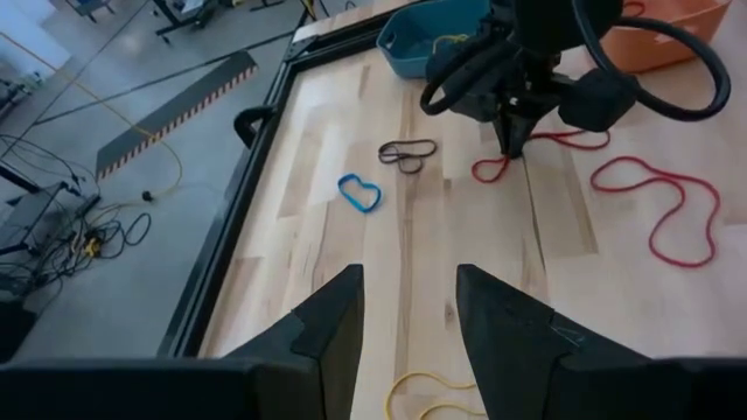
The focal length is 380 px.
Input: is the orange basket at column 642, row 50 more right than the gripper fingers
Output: yes
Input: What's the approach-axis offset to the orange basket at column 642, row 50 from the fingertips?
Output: Around 317 millimetres forward.
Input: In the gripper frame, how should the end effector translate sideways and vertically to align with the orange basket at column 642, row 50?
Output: The gripper should go 258 millimetres right and 81 millimetres up.
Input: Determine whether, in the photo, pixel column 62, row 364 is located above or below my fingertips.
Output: Pixel column 62, row 364 appears below the fingertips in the photo.
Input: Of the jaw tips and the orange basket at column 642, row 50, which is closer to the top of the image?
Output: The orange basket at column 642, row 50 is closer to the top edge than the jaw tips.
